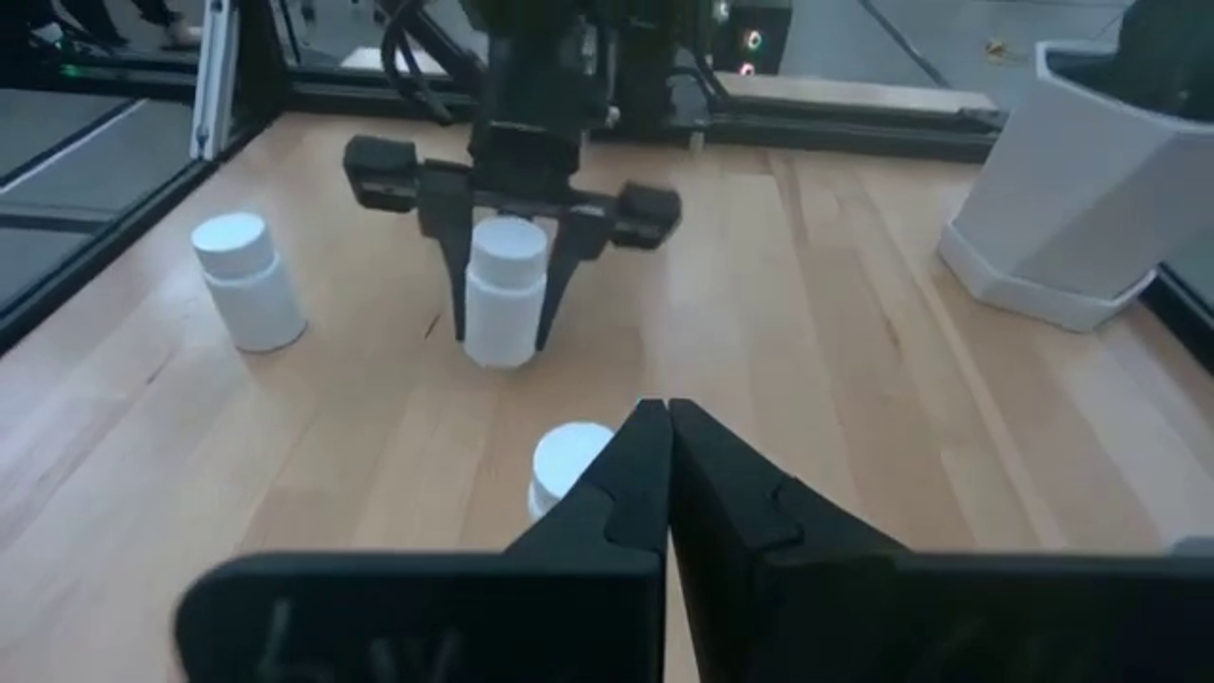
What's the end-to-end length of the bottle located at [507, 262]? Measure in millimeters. 78 millimeters
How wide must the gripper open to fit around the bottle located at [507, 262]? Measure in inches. 1.5 inches
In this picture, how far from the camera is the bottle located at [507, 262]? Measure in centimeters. 28.3 centimeters
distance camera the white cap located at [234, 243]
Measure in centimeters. 31.1 centimeters
